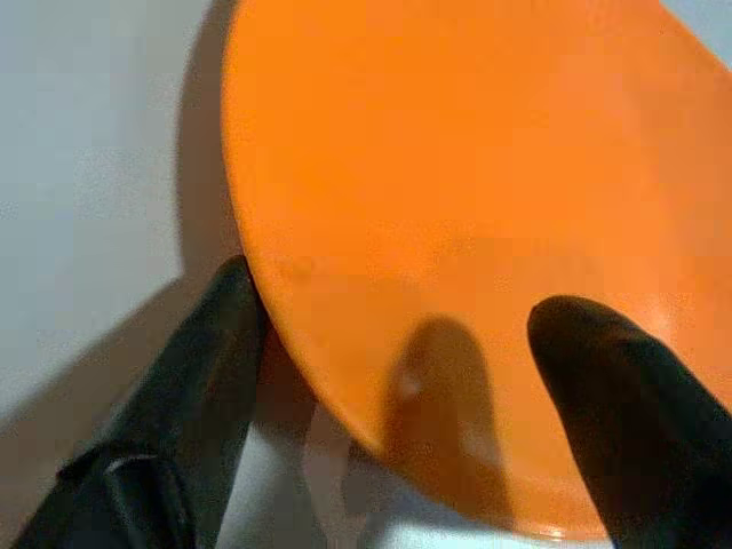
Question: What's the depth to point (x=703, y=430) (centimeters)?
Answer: approximately 6 cm

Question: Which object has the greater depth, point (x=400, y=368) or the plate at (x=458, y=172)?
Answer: the plate at (x=458, y=172)

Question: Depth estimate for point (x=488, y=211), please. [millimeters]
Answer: approximately 126 mm

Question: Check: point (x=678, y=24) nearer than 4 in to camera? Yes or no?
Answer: no

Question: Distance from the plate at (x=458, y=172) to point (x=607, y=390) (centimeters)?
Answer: approximately 7 cm

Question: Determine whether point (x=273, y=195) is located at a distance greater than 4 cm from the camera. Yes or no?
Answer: yes

